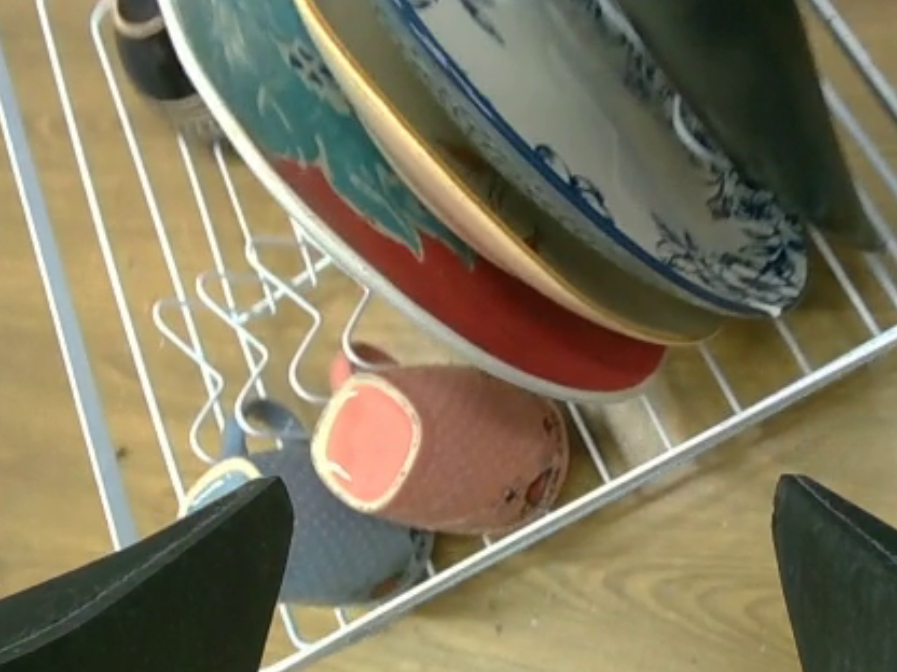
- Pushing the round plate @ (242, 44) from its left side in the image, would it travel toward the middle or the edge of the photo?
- The middle
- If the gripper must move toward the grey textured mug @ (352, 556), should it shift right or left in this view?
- Left
